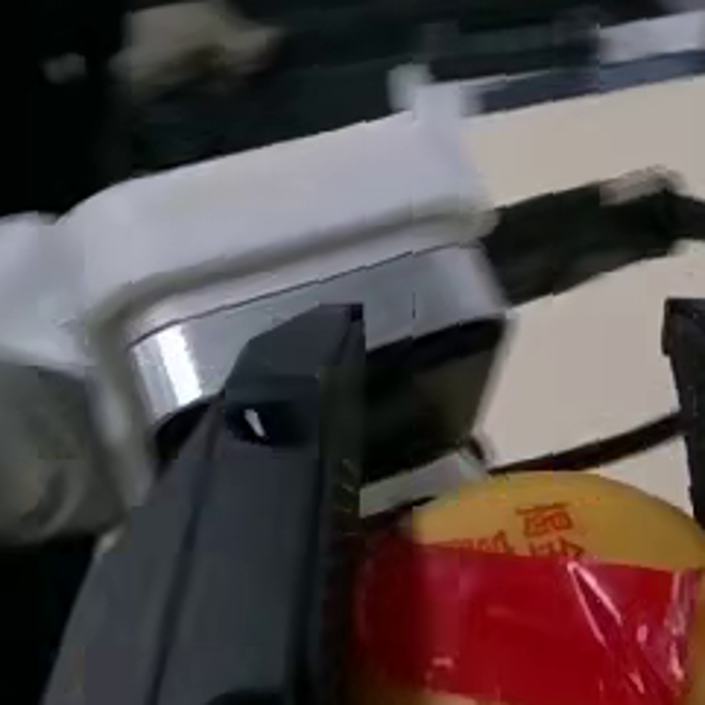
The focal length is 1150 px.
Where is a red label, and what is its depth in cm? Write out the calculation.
Position in the image: (560, 633)
Edge pixels: (507, 704), (549, 507)
Size in the image = √((549 − 507)² + (704 − 507)²) = 201 px
Physical size ≈ 1.4 cm
Distance = focal length × physical size ÷ size in the image = 1150 × 1.4 ÷ 201 = 8.0 cm
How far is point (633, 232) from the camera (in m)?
0.150
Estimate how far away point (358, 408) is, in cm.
8.7
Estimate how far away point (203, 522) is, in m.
0.068
